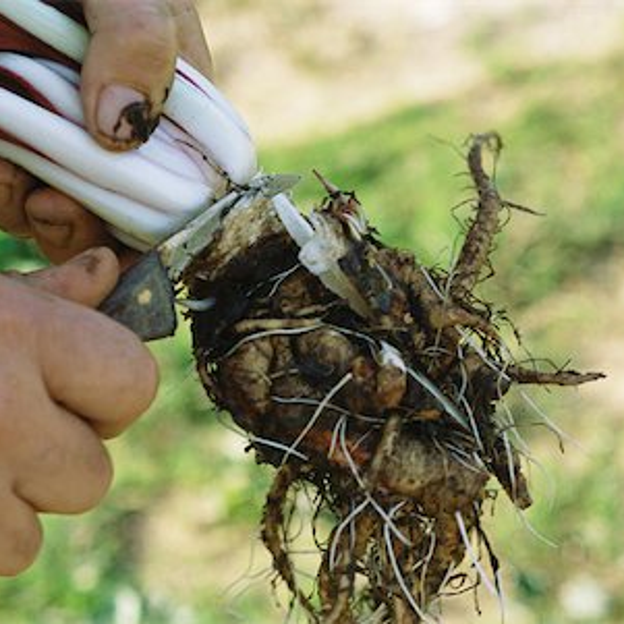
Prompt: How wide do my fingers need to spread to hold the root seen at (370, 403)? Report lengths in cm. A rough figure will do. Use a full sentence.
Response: To grasp the root seen at (370, 403), the gripper must open about 10 cm.

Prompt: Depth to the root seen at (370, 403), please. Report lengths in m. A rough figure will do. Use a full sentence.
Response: The estimated depth of the root seen at (370, 403) from the camera is 0.57 m.

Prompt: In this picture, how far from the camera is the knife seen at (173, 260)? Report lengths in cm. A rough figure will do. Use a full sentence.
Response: The z-distance from the camera to the knife seen at (173, 260) is 57 cm.

